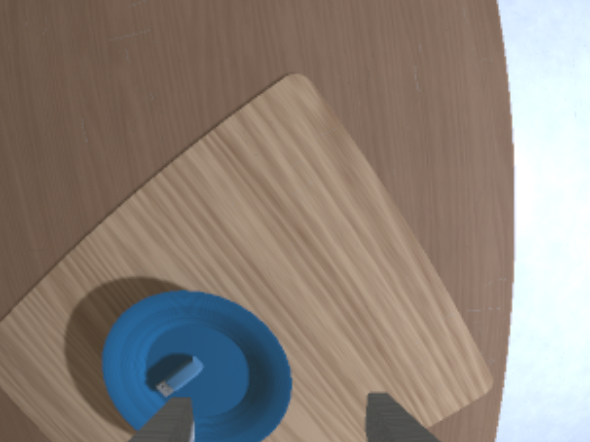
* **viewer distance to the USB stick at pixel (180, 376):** 33 cm
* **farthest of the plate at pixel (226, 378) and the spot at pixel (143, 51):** the plate at pixel (226, 378)
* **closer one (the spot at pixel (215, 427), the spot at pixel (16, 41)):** the spot at pixel (16, 41)
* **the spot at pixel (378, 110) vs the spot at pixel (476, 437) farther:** the spot at pixel (476, 437)
